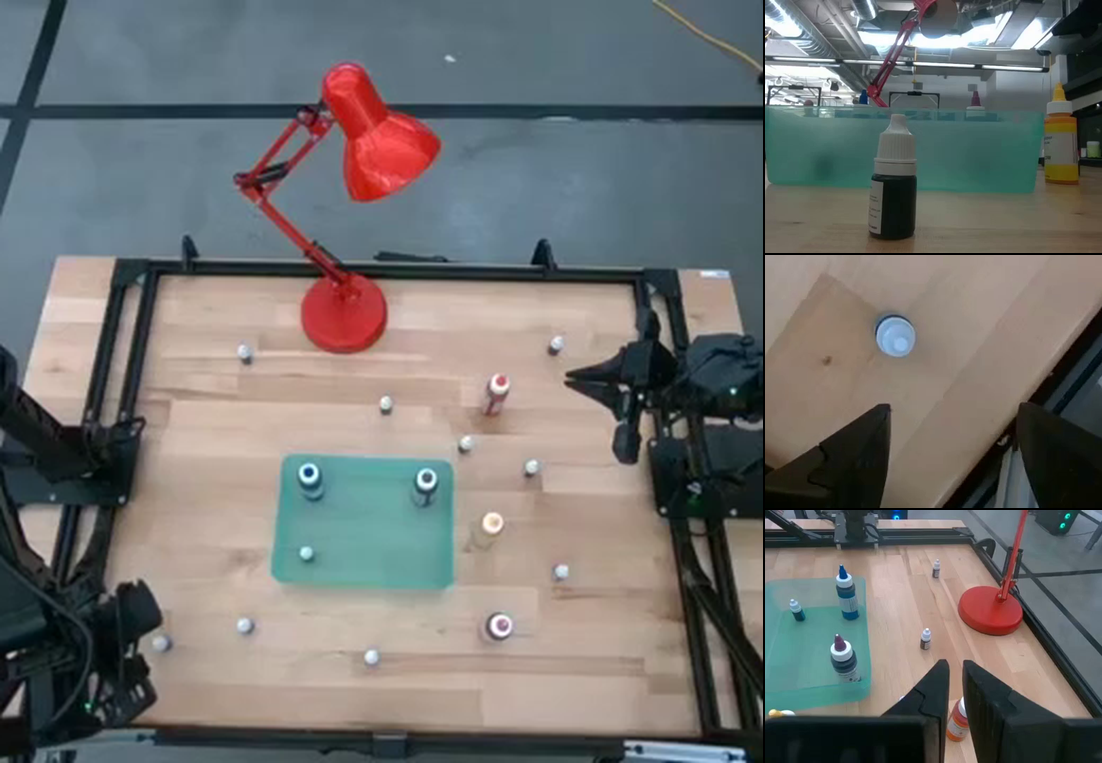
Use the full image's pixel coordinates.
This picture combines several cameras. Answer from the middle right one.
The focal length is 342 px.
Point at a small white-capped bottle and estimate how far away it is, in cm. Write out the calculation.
Position in the image: (895, 337)
Edges: (876, 336), (915, 336)
Apparent size = 915 - 876 = 39 px
True size ~ 1.9 cm
Distance from the camera = focal length * true size / apparent size = 342 * 1.9 / 39 = 16.7 cm
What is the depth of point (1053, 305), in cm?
20.6
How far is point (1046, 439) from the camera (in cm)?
8.4
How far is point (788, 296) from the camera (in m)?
0.18
